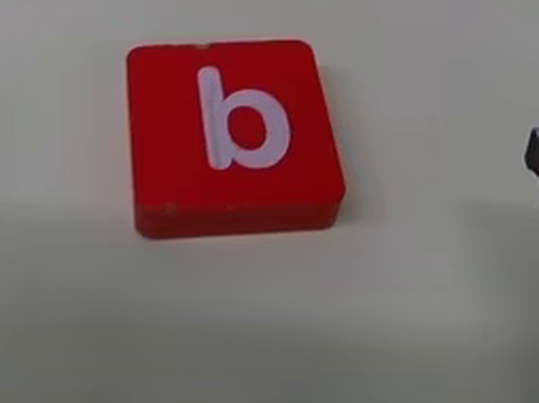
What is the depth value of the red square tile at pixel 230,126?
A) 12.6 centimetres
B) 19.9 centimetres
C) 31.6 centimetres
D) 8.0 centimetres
A

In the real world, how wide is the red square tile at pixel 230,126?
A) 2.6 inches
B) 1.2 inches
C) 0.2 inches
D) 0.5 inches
B

